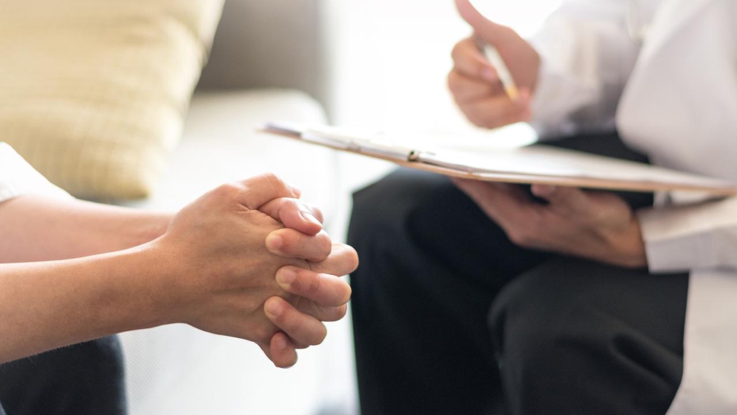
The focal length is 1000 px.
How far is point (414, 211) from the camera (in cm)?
76.7
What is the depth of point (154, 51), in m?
0.815
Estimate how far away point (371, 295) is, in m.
0.799
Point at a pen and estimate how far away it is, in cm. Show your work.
Position in the image: (499, 69)
Opposite edges: (477, 40), (518, 100)
Apparent span = sqrt((518 - 477)^2 + (100 - 40)^2) = 73 px
Actual span ≈ 6.0 cm
Depth = focal length * actual span / apparent span = 1000 * 6.0 / 73 = 82.2 cm
